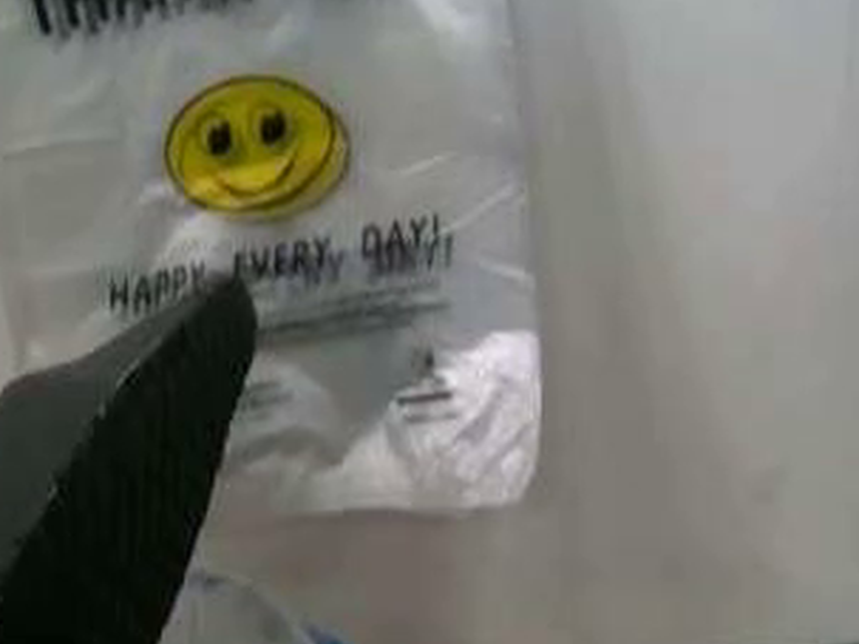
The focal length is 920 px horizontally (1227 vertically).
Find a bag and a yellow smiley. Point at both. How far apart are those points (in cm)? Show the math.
Bag: at (222, 15), depth: about 53.3 cm
Yellow smiley: at (259, 148), depth: about 54.7 cm
Difference across the image: about 5.9 cm
Depth difference = 54.7 - 53.3 = 1.4 cm
Distance = sqrt(difference across the image^2 + depth difference^2) = sqrt(5.9^2 + 1.4^2) = 6.1 cm
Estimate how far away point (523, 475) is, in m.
0.526
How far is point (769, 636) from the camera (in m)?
0.683
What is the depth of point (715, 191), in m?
0.603
